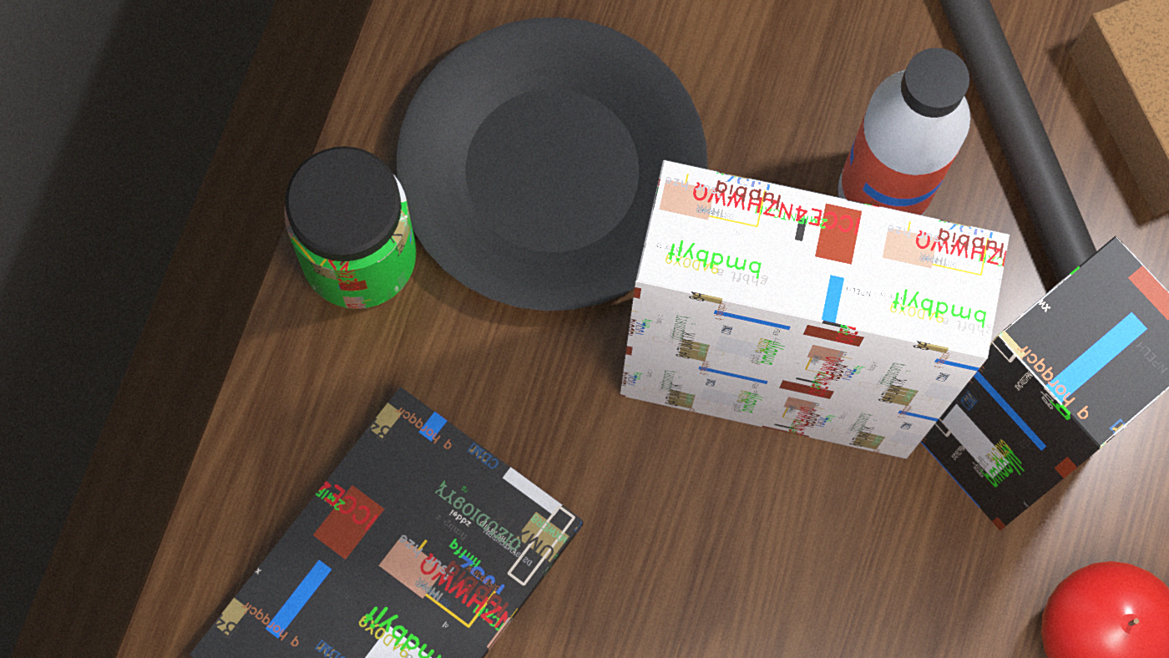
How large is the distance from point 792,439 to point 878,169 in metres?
0.151

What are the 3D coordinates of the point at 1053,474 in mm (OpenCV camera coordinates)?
(214, 67, 945)

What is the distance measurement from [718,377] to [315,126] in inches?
33.72

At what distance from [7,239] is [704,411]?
1.745ft

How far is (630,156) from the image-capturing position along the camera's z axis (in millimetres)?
1118

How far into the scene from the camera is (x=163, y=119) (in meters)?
1.605

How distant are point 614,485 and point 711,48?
251mm

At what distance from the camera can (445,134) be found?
1.113 meters

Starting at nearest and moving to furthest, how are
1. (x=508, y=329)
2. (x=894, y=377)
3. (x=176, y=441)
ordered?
(x=894, y=377) → (x=508, y=329) → (x=176, y=441)

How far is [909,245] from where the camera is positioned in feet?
2.924

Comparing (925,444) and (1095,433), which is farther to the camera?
(925,444)

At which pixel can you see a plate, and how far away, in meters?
(544,159), 1.117 meters

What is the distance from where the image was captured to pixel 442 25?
3.743 feet

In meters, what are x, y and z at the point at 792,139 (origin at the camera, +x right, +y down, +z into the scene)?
(0.113, -0.103, 1.126)

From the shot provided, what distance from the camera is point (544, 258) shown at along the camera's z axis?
110.0 cm

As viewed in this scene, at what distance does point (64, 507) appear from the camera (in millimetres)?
1675

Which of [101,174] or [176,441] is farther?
[176,441]

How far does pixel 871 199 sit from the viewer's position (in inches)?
42.14
